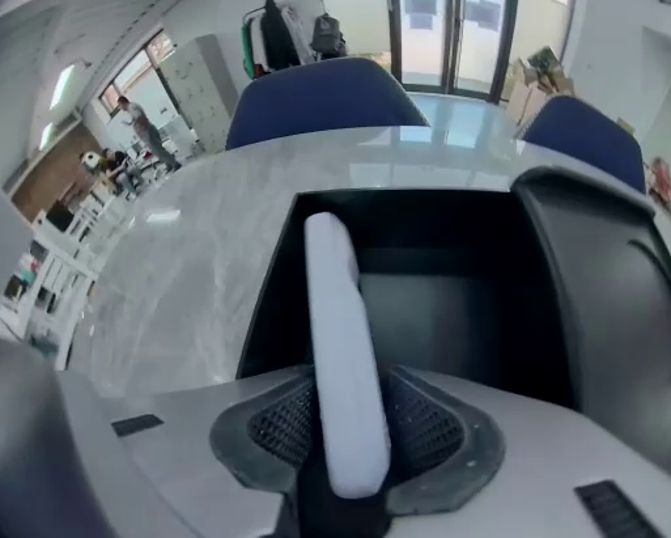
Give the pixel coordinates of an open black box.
(449, 293)
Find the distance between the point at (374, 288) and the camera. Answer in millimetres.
124
